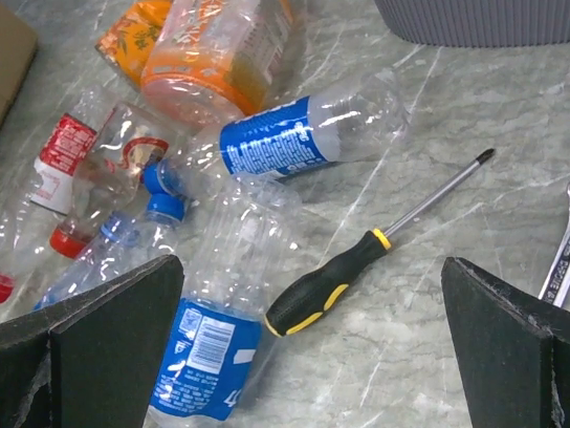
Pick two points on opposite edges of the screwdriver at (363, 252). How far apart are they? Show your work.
Real size ~ 19.7 cm
Endpoints: (270, 330), (485, 151)
Size in the image = sqrt((485 - 270)**2 + (330 - 151)**2) = 280 px
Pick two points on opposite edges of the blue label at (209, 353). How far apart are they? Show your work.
Real size ~ 6.7 cm
Endpoints: (191, 414), (222, 313)
Size in the image = sqrt((222 - 191)**2 + (414 - 313)**2) = 106 px
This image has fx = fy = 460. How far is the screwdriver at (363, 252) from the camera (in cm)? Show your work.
Distance from the camera = focal length * real size / size in the image = 460 * 19.7 / 280 = 32.4 cm
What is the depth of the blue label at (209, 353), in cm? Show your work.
Distance from the camera = focal length * real size / size in the image = 460 * 6.7 / 106 = 29.1 cm
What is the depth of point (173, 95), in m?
0.383
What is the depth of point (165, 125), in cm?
41.8
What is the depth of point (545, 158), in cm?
31.0
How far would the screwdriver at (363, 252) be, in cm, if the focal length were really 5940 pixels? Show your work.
Distance from the camera = focal length * real size / size in the image = 5940 * 19.7 / 280 = 417.9 cm
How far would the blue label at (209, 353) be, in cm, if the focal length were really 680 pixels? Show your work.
Distance from the camera = focal length * real size / size in the image = 680 * 6.7 / 106 = 43.0 cm
